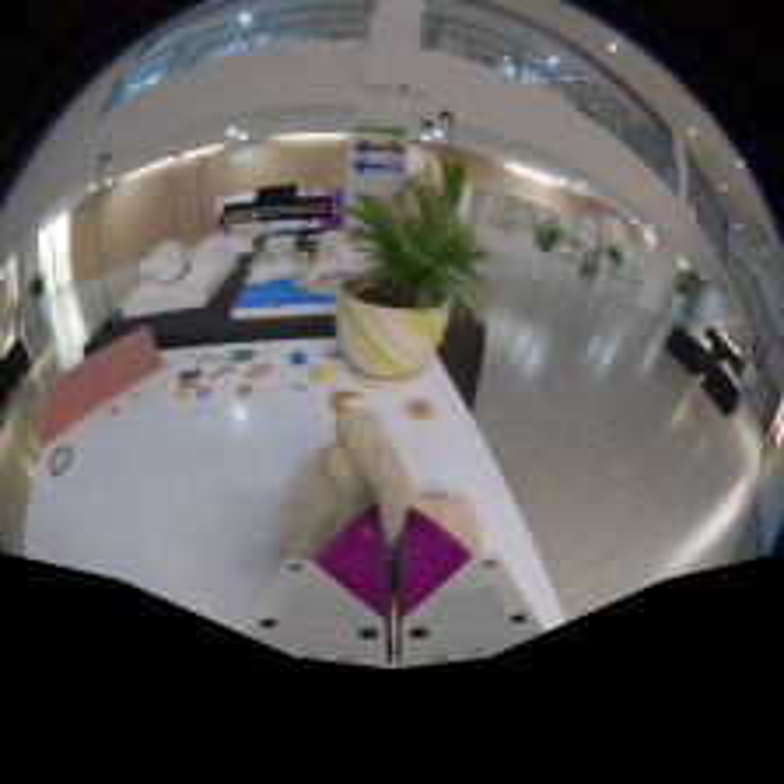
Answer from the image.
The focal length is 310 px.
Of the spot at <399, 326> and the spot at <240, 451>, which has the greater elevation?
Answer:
The spot at <399, 326>
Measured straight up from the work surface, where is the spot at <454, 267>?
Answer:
Approx. 205 millimetres
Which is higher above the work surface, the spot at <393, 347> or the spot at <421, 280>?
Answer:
The spot at <421, 280>
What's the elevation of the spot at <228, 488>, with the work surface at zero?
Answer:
Approx. 0 millimetres
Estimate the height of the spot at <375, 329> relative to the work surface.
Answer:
Approx. 114 millimetres
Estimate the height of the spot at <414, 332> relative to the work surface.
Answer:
Approx. 114 millimetres
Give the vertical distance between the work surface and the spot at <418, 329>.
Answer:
Approx. 118 millimetres
